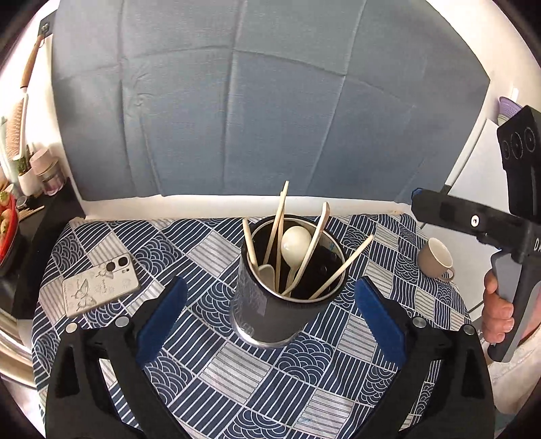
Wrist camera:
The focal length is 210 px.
depth at pixel (369, 86) (mm):
319
pixel (394, 289) depth value (mm):
369
closer to camera (pixel (387, 316) vs pixel (440, 276)):
pixel (387, 316)
